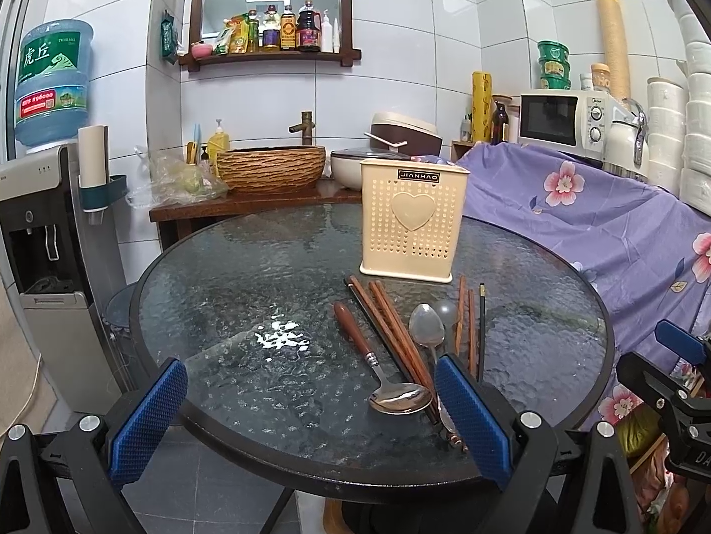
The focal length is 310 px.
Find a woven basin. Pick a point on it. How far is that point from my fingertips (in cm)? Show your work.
Where the fingertips would meet: at (312, 349), depth ≈ 13.1 cm
Woven basin: at (272, 168), depth ≈ 89.2 cm
Forward = object depth − fingertip depth = 89.2 − 13.1 = 76.1 cm
Right of the fingertips ≈ -12.0 cm
Down from the fingertips ≈ -34.0 cm
Total distance = √(forward² + right² + down²) = √(76.1² + (-12.0)² + (-34.0)²) = 84.2 cm
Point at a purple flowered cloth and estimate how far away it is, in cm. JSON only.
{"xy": [562, 202], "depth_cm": 70.1}
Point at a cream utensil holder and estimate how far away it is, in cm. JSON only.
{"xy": [412, 204], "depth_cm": 37.1}
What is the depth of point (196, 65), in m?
1.025
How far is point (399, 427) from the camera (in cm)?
19.8
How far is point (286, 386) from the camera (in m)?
0.243
